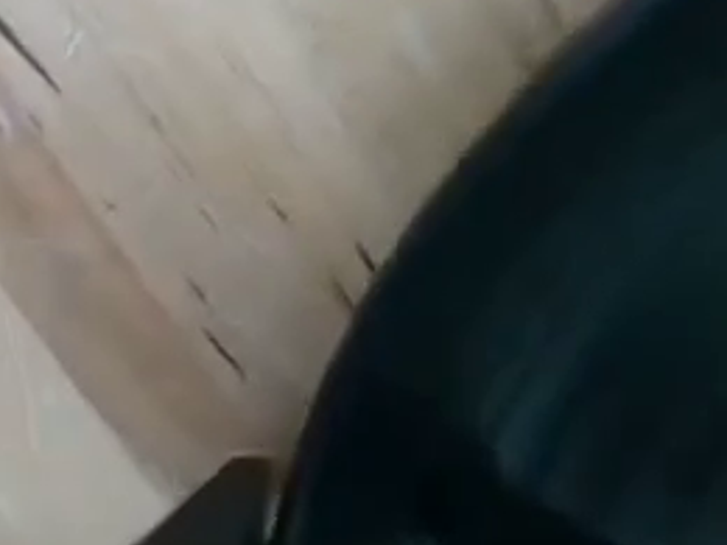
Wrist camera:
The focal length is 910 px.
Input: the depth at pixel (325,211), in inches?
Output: 4.1 in.
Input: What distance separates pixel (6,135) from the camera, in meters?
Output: 0.100 m.
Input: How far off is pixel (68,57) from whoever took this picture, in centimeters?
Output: 9.8 cm.
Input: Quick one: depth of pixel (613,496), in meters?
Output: 0.111 m.
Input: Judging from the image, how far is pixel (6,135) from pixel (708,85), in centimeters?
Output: 7.7 cm.
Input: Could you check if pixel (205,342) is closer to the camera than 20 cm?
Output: Yes.
